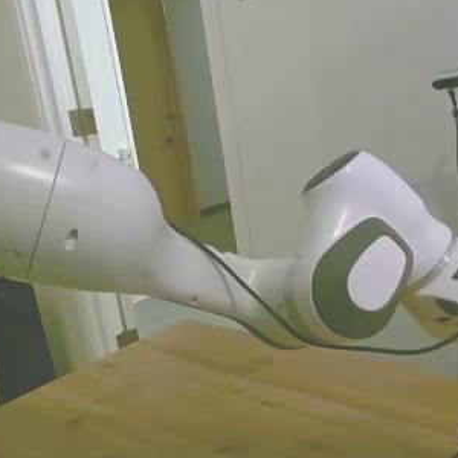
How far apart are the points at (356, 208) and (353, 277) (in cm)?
6.9
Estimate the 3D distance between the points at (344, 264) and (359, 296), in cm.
3.0
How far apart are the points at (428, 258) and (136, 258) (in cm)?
27.0
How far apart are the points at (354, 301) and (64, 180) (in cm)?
24.4
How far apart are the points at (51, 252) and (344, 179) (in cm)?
25.7
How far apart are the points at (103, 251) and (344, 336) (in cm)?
21.3
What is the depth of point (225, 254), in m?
0.590
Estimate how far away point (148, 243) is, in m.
0.448
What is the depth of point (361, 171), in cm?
54.0
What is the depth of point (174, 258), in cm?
54.3
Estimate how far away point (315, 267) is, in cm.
50.4
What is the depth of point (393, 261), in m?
0.515
